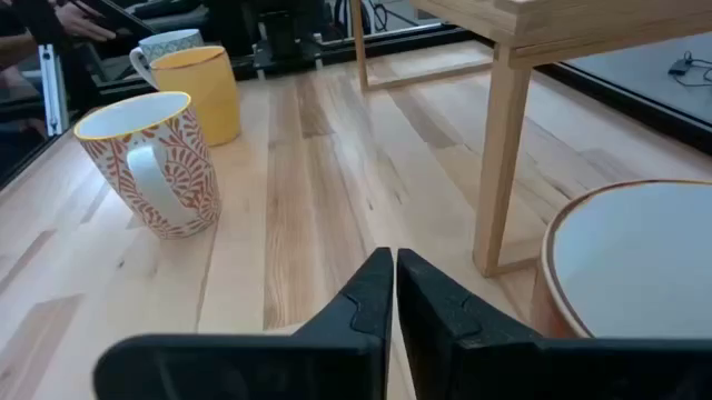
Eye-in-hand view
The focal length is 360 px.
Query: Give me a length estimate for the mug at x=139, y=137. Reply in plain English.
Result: The maximum extent of the mug at x=139, y=137 is roughly 5.0 inches.
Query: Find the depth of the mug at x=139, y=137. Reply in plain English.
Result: The distance from the camera to the mug at x=139, y=137 is 10.2 inches.
